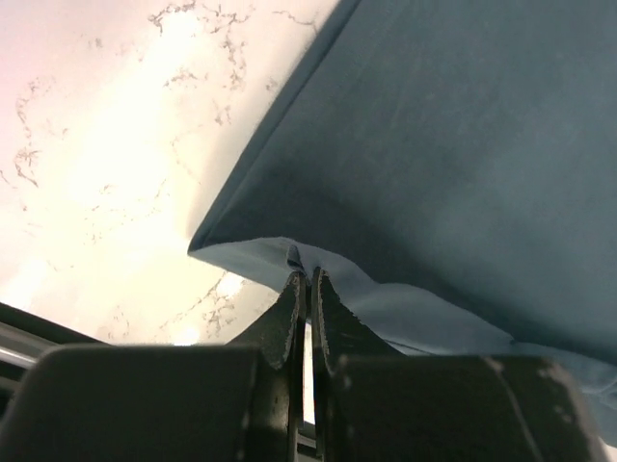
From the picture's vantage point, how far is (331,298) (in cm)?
11.0

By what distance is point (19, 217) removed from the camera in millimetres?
214

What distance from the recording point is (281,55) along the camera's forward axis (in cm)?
20.3

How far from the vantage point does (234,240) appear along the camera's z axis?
24.1cm

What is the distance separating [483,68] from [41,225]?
278mm

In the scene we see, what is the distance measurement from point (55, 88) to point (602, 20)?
1.030 ft

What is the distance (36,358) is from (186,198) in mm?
153

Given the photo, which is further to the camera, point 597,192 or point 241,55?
point 597,192

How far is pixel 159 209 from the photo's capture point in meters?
0.227

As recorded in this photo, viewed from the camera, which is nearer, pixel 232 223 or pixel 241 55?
pixel 241 55

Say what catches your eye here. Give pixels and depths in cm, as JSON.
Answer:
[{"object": "pale inner fabric", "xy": [405, 308], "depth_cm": 27.4}]

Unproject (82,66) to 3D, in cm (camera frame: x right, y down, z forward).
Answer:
(-11.6, -8.3, 18.8)

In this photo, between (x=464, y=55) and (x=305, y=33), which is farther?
(x=464, y=55)

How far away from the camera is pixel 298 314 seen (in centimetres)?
9.9

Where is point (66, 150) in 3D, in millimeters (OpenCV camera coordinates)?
(-135, -45, 203)

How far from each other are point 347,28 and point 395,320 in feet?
0.628

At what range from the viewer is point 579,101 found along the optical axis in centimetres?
24.9

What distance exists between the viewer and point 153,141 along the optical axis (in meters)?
0.210
